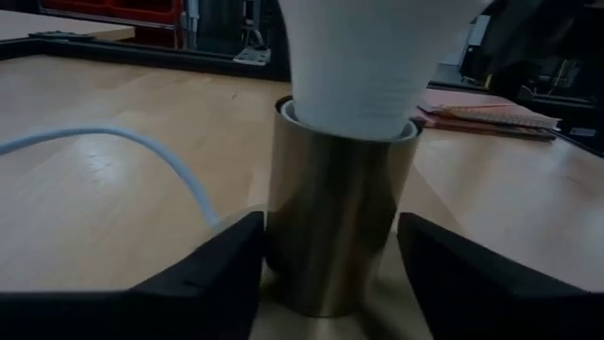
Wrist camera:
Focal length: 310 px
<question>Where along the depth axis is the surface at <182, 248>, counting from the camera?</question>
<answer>Close to 11.0 cm.</answer>
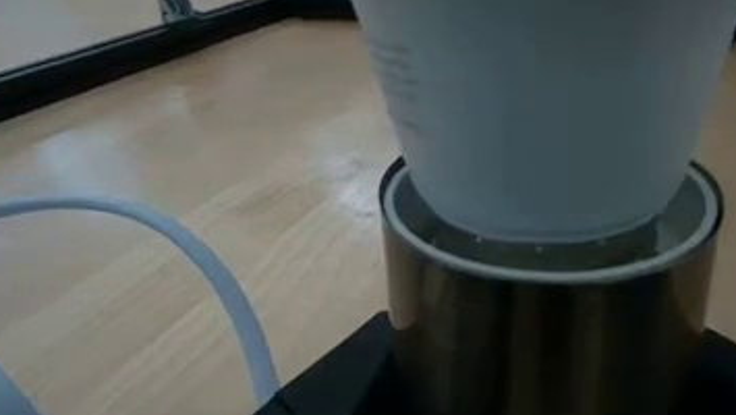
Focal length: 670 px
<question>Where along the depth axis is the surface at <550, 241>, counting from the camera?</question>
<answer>Close to 6.8 cm.</answer>
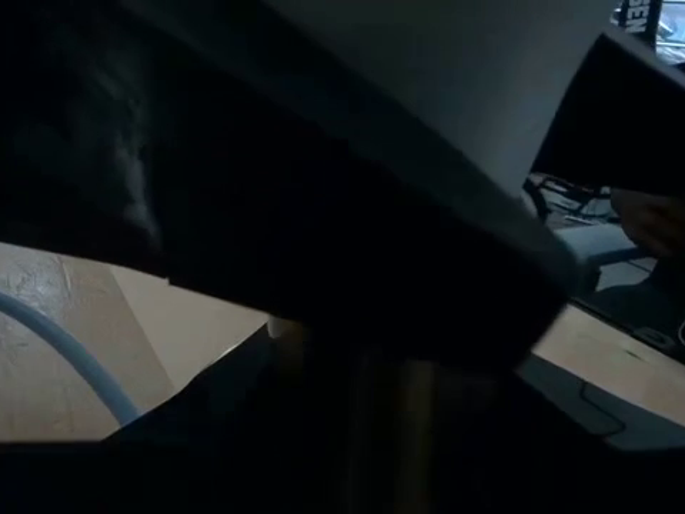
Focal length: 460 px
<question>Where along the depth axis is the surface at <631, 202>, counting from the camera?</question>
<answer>Close to 27.9 cm.</answer>
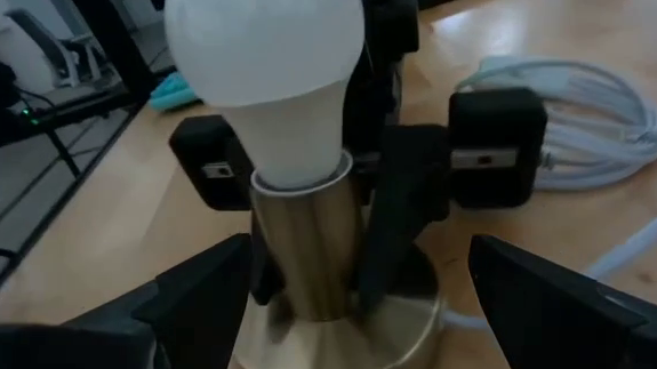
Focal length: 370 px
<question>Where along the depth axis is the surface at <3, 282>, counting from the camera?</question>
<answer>Close to 28.4 cm.</answer>
